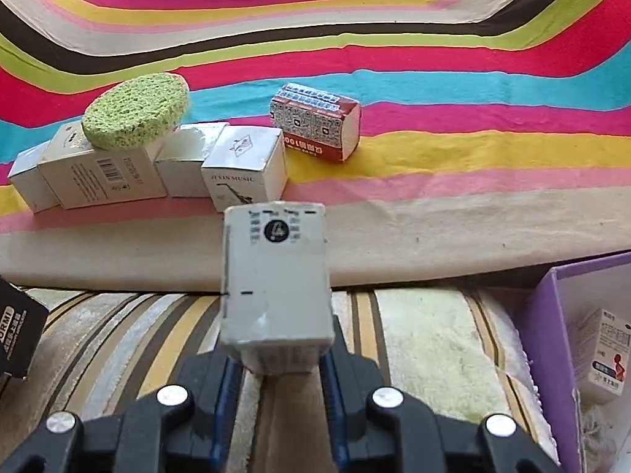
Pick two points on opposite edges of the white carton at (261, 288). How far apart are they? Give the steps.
Physical size ≈ 2.3 cm
Opposite edges: (221, 292), (329, 284)
Size in pixels = √((329 - 221)² + (292 - 284)²) = 108 px
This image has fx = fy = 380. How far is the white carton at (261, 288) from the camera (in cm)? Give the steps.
Depth = focal length × physical size / size in pixels = 380 × 2.3 / 108 = 8.1 cm
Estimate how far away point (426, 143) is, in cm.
26.0
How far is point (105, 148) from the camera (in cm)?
21.9
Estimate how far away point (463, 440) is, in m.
0.065
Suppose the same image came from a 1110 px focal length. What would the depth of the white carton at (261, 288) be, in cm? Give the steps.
Depth = focal length × physical size / size in pixels = 1110 × 2.3 / 108 = 23.6 cm
